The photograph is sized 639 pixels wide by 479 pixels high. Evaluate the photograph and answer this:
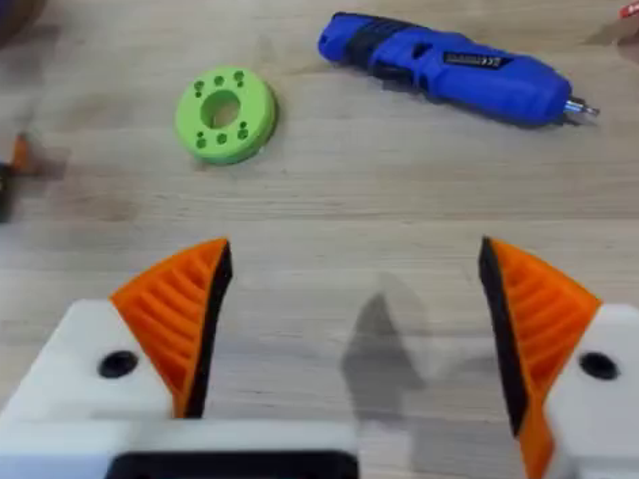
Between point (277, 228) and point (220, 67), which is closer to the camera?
point (277, 228)

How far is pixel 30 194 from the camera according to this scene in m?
0.49

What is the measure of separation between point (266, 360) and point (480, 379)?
0.16 metres

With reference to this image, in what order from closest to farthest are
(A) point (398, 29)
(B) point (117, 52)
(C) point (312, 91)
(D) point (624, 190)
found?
(D) point (624, 190) < (A) point (398, 29) < (C) point (312, 91) < (B) point (117, 52)

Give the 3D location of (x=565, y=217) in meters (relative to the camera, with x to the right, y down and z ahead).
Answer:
(0.183, -0.016, 0.359)

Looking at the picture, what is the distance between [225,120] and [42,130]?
0.20 metres

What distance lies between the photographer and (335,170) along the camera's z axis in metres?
0.42

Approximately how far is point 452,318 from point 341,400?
4.06 inches

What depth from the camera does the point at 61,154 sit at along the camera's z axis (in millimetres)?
496

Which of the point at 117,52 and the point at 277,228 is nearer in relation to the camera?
the point at 277,228

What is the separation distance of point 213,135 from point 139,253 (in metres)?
0.12

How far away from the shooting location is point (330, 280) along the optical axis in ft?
1.30

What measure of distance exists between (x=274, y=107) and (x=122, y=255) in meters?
0.19

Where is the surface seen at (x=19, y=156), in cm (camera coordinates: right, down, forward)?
(-28.6, -8.0, 49.3)

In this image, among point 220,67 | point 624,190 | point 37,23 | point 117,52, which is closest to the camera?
point 624,190

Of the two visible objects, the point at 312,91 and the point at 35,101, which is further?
the point at 35,101

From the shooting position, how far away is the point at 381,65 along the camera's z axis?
39.6 centimetres

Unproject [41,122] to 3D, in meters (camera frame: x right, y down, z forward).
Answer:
(-0.277, -0.117, 0.513)

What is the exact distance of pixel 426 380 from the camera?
1.176 feet

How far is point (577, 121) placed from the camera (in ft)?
1.22

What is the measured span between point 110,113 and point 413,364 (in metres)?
0.37

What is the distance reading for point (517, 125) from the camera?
385 mm

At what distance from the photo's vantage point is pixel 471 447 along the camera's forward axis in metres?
0.34
